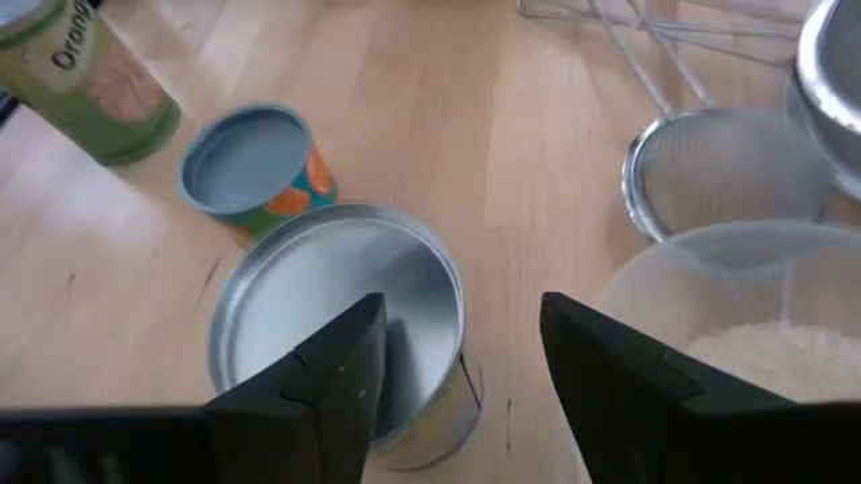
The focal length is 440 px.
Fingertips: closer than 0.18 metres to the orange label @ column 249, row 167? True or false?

true

